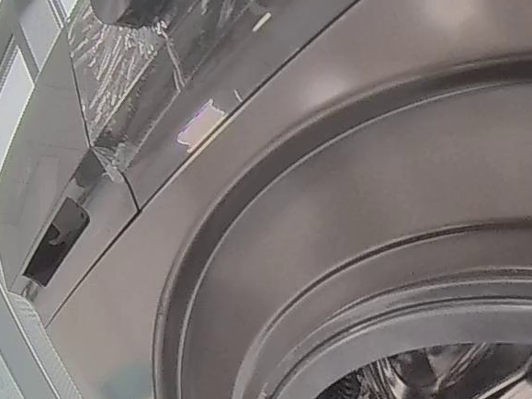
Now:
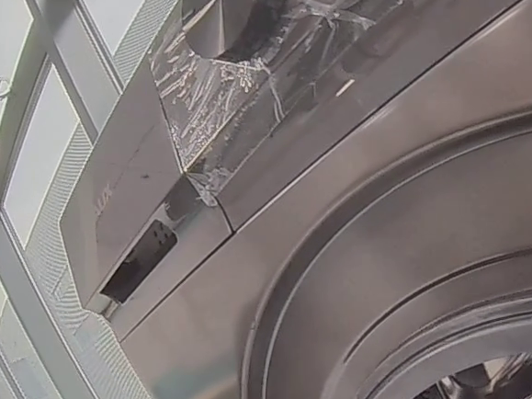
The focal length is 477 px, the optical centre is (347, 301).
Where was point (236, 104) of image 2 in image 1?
[138, 72]
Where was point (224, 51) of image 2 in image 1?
[123, 16]
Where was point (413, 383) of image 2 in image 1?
[320, 375]
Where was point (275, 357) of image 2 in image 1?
[187, 345]
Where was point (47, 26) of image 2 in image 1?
[14, 6]
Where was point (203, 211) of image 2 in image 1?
[110, 188]
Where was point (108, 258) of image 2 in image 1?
[28, 239]
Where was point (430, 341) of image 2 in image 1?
[337, 330]
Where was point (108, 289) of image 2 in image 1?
[30, 270]
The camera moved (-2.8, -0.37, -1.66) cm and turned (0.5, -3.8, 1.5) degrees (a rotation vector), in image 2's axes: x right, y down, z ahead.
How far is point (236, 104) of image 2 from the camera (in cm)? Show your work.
In image 1: (138, 72)
Lens distortion: too large to triangulate
Depth ~ 20.0 cm
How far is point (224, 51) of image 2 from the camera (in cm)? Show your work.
In image 1: (123, 16)
Lens distortion: too large to triangulate
Depth ~ 18.3 cm
